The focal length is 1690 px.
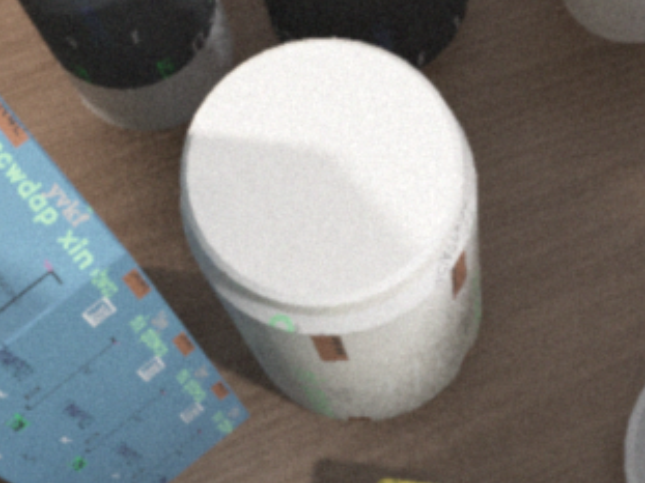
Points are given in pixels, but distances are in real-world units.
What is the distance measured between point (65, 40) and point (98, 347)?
0.15 meters

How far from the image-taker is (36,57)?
24.59 inches

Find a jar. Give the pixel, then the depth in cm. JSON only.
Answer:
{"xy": [339, 224], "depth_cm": 43.7}

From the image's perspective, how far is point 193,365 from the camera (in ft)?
1.61

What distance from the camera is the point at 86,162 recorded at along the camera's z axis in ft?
2.00

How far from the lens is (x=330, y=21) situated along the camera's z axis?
55.4 centimetres

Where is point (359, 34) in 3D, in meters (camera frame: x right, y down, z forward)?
(0.012, -0.069, 0.561)

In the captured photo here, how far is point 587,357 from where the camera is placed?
22.54 inches

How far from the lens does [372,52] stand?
0.45 meters

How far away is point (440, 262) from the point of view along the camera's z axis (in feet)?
1.47

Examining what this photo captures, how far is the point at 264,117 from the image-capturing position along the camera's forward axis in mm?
447

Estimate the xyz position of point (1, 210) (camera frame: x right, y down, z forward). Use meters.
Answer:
(-0.073, -0.007, 0.393)
